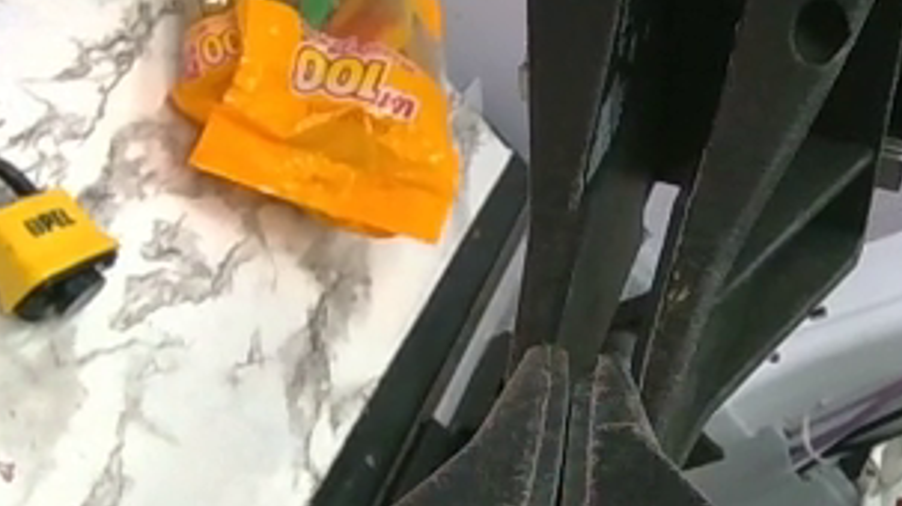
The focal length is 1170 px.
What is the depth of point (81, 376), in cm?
46.0
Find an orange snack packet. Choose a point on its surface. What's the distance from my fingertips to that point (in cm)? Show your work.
Where the fingertips would meet: at (577, 381), depth ≈ 14.9 cm
Orange snack packet: at (311, 84), depth ≈ 56.8 cm
Forward = object depth − fingertip depth = 56.8 − 14.9 = 41.9 cm
Right of the fingertips ≈ -14.8 cm
Down from the fingertips ≈ -9.2 cm
Straight-line distance = √(forward² + right² + down²) = √(41.9² + (-14.8)² + (-9.2)²) = 45.4 cm
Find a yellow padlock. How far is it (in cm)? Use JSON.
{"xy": [40, 251], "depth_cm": 43.8}
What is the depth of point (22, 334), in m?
0.449
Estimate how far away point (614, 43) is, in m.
0.173
